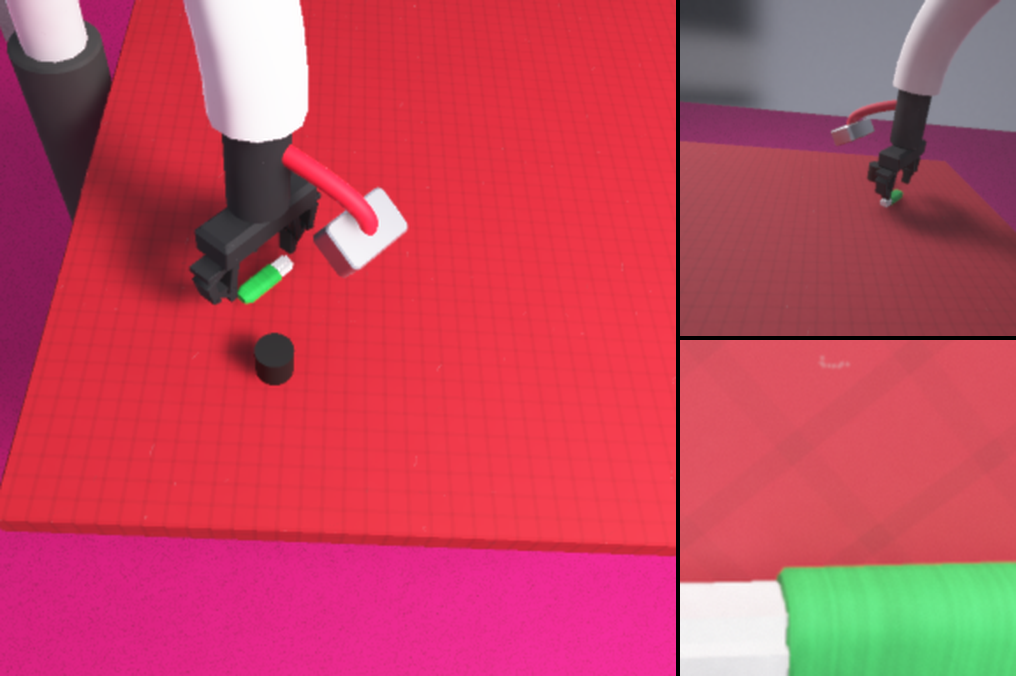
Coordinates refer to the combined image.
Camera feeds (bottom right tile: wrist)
The 3D distance between the plug at pixel <890, 639> and the surface at <894, 574> comes to 8 mm.
Judging by eye, the plug at pixel <890, 639> is 97 mm from the camera.
Along the camera's viewing axis, the surface at <894, 574> is 101 mm out.
The camera sees the surface at <858, 568> at a depth of 102 mm.
Relative to the camera, the surface at <819, 534> sits at a depth of 103 mm.
The picture puts the surface at <780, 434> at a depth of 96 mm.
Measured in 3D, the distance from the surface at <819, 534> to the surface at <780, 434> is 13 mm.
